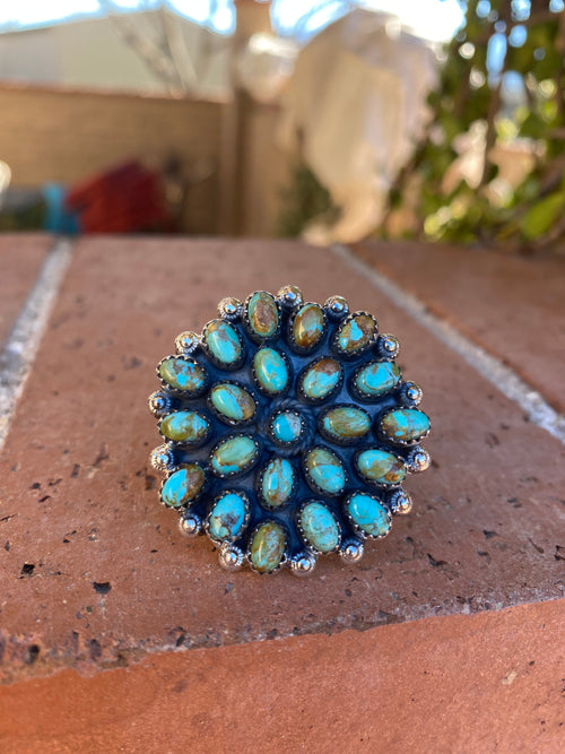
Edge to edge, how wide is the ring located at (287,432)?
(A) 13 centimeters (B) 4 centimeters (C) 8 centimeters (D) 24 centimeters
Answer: B
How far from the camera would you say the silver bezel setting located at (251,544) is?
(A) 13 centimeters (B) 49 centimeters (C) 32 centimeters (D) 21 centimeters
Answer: A
